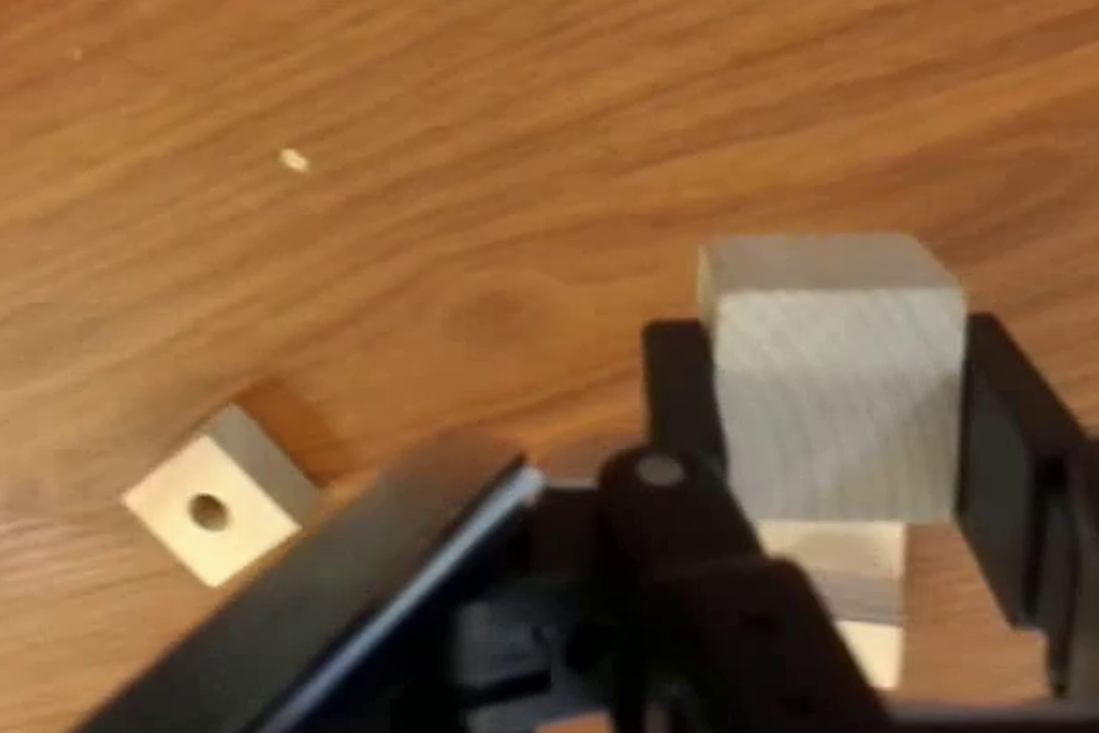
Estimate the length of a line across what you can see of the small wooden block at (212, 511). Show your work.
Physical size ≈ 3.3 cm
Edge pixels: (169, 548), (281, 453)
Apparent size = √((281 - 169)² + (548 - 453)²) = 147 px
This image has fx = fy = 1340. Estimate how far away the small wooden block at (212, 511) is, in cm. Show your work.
Depth = focal length · physical size / apparent size = 1340 · 3.3 / 147 = 30.1 cm
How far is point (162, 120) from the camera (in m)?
0.270
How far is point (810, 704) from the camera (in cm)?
8.8
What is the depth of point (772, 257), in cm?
17.5
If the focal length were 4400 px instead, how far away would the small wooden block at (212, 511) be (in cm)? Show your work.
Depth = focal length · physical size / apparent size = 4400 · 3.3 / 147 = 98.8 cm
